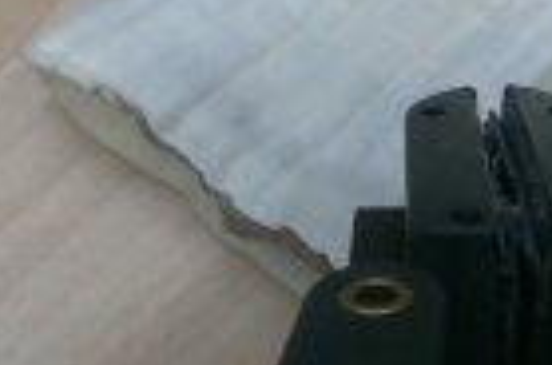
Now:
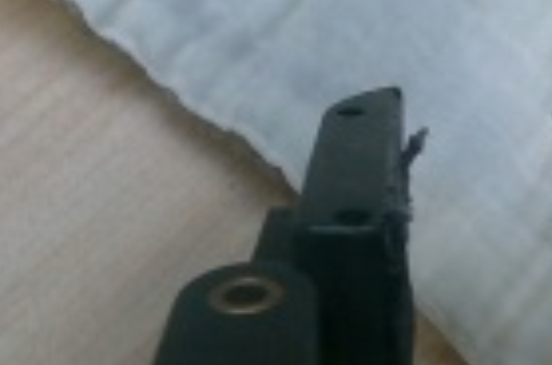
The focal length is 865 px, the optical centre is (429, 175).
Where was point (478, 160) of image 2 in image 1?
out of view
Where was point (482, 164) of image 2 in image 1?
out of view
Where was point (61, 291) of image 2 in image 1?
out of view
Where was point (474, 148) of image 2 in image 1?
out of view
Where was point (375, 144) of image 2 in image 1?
on the gripper
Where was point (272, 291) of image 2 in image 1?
on the gripper
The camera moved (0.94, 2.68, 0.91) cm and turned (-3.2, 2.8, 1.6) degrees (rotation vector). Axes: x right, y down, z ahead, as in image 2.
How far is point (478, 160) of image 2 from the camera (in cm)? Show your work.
Match in image 1: out of view, so can't triangulate
Depth ≈ 14.9 cm
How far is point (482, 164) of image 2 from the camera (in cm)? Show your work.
Match in image 1: out of view, so can't triangulate
Depth ≈ 14.9 cm
